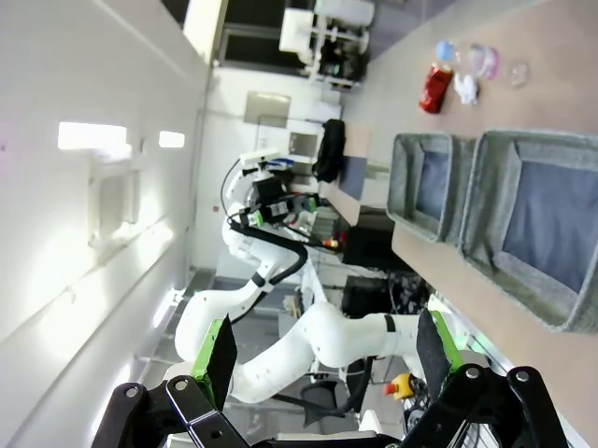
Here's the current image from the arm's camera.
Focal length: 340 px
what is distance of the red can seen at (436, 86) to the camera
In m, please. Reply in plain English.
The camera's distance to the red can seen at (436, 86) comes out to 0.73m.
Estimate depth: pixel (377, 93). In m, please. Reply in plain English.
Looking through the camera, pixel (377, 93) is about 3.73m away.
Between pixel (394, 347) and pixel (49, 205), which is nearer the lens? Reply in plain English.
Comparing pixel (49, 205) with pixel (394, 347), the nearer to the camera is pixel (394, 347).
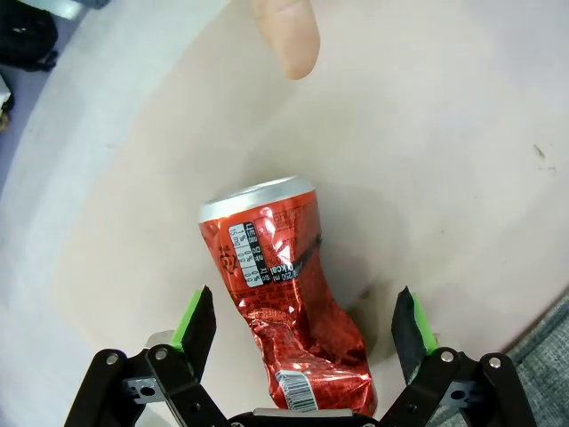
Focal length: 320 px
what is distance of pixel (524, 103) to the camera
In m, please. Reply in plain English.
The camera's distance to pixel (524, 103) comes out to 0.13m.
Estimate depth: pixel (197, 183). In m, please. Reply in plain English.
Looking through the camera, pixel (197, 183) is about 0.17m away.
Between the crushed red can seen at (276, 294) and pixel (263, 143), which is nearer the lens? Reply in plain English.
Comparing pixel (263, 143) with the crushed red can seen at (276, 294), the nearer to the camera is the crushed red can seen at (276, 294).
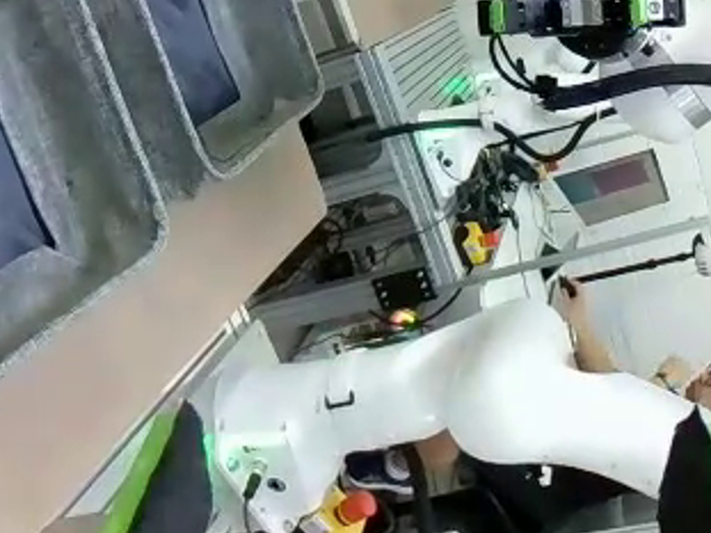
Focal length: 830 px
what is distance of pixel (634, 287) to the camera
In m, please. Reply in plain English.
The camera's distance to pixel (634, 287) comes out to 3.39m.
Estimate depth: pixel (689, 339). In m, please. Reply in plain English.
Looking through the camera, pixel (689, 339) is about 3.43m away.
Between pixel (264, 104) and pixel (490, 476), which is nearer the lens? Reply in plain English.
Comparing pixel (490, 476) with pixel (264, 104), the nearer to the camera is pixel (264, 104).
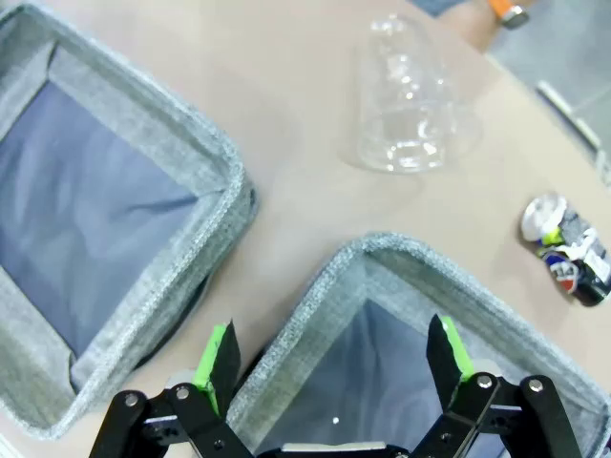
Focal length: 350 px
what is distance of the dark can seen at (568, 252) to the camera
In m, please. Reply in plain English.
The camera's distance to the dark can seen at (568, 252) comes out to 0.23m.
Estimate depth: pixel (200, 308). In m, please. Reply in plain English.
Looking through the camera, pixel (200, 308) is about 0.24m away.
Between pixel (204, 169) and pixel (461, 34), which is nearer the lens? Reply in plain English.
Comparing pixel (461, 34) with pixel (204, 169), the nearer to the camera is pixel (204, 169).
